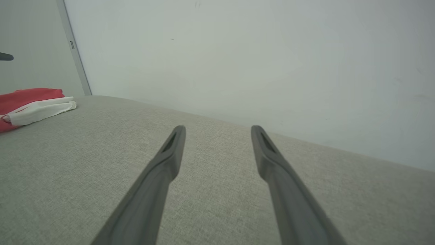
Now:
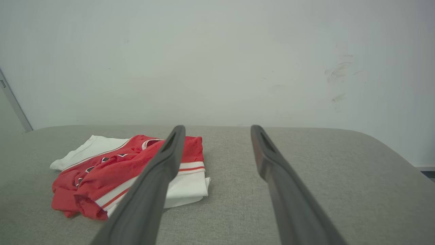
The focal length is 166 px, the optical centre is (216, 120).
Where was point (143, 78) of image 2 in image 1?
[210, 55]
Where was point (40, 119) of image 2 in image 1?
[101, 86]
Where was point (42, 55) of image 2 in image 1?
[109, 18]
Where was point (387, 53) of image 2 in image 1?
out of view
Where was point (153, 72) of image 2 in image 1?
[223, 49]
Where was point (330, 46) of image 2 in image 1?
out of view
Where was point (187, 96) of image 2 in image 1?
[262, 87]
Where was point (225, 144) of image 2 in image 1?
[351, 192]
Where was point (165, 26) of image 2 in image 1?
out of view
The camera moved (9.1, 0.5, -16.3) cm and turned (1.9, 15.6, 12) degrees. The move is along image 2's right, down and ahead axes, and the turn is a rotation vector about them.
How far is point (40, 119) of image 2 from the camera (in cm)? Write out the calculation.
Match in image 1: (101, 86)
Lens distortion: too large to triangulate
Estimated depth ≈ 82.4 cm
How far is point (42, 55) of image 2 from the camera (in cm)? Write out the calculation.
Match in image 1: (109, 18)
Lens distortion: too large to triangulate
Estimated depth ≈ 67.0 cm
